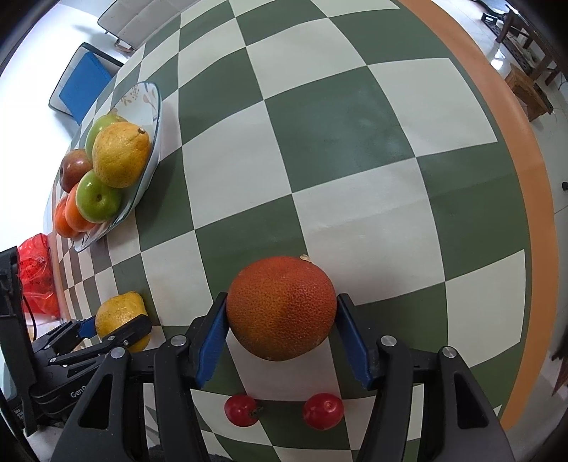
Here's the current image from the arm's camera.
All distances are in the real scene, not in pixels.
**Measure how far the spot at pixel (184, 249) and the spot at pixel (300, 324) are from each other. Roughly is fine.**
Approx. 0.11 meters.

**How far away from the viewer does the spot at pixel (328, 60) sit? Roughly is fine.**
Approx. 0.11 meters.

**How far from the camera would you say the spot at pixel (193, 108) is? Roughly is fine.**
Approx. 0.15 meters.

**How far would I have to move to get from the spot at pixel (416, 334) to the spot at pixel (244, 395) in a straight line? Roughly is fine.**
Approx. 0.14 meters.

